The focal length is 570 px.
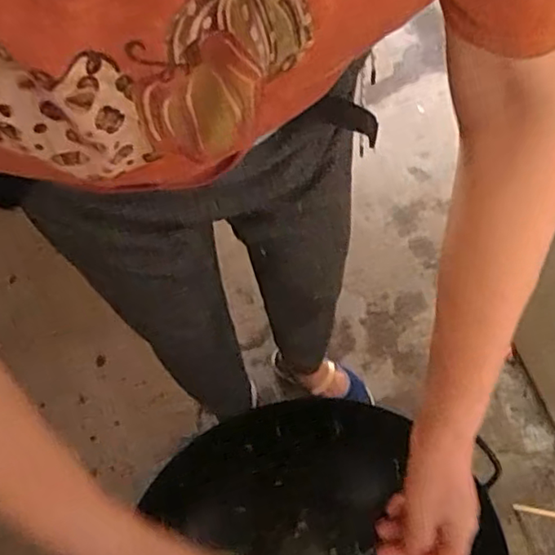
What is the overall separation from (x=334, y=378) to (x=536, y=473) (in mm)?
500

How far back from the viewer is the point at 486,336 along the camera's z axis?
0.38 meters

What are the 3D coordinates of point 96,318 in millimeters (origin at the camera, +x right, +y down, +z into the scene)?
(-428, 119, 1526)

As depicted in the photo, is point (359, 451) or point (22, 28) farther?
point (359, 451)

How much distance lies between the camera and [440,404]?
0.39 m

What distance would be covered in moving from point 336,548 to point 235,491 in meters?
0.16

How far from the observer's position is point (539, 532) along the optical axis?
1076mm

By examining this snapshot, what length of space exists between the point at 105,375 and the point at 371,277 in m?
0.67

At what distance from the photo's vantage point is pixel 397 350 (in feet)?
4.32

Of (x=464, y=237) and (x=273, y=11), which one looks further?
(x=464, y=237)

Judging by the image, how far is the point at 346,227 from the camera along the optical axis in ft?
2.54

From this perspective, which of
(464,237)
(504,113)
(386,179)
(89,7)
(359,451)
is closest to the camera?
(89,7)

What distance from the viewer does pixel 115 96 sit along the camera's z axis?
31.0cm

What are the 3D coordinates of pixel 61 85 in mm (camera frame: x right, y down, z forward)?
(-87, -77, 284)

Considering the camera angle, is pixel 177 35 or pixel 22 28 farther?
pixel 177 35

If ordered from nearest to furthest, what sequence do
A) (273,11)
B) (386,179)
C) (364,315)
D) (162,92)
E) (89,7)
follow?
(89,7)
(273,11)
(162,92)
(364,315)
(386,179)

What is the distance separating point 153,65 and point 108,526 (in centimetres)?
25.9

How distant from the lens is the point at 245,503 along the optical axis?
73.8cm

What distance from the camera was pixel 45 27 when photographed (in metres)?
0.25

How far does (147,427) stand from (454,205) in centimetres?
112.4

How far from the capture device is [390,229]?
4.824 ft

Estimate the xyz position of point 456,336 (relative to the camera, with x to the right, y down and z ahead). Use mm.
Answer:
(128, 42, 389)

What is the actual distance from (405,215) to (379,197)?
0.08 metres
